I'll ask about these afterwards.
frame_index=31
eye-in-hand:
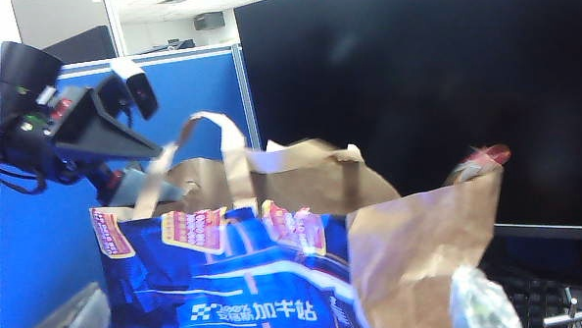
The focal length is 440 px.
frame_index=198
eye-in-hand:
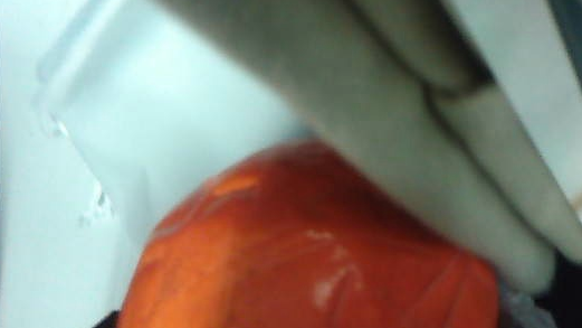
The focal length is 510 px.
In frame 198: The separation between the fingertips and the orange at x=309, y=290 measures 2.5 cm.
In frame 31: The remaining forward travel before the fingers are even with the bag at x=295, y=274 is 18.1 cm.
